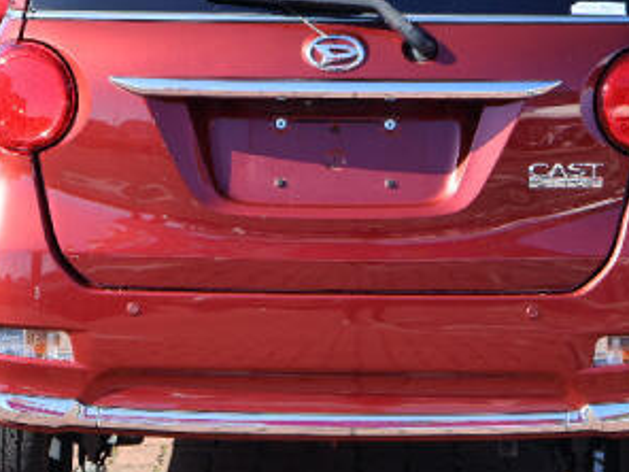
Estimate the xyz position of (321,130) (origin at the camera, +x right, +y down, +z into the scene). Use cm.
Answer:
(2, -22, 494)

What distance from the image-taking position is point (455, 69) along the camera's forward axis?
4920mm

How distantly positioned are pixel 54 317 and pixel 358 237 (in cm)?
66

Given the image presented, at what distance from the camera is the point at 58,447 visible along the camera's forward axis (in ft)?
18.2

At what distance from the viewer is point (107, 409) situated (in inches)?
197

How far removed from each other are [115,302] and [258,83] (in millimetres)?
544

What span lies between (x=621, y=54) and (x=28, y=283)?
134 centimetres

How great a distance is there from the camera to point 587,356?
4942mm

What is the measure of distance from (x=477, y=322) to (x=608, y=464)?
2.51 feet

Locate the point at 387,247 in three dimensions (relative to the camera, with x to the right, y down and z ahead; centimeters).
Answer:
(15, 2, 490)

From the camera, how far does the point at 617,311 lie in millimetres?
4930

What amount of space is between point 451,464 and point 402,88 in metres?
1.80

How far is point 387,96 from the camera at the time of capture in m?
4.90

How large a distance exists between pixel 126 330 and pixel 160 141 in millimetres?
400

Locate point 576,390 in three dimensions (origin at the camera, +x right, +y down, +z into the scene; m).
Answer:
(0.55, 0.32, 4.96)

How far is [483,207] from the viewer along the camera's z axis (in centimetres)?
491

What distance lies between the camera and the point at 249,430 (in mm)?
4979

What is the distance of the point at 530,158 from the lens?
16.1 ft
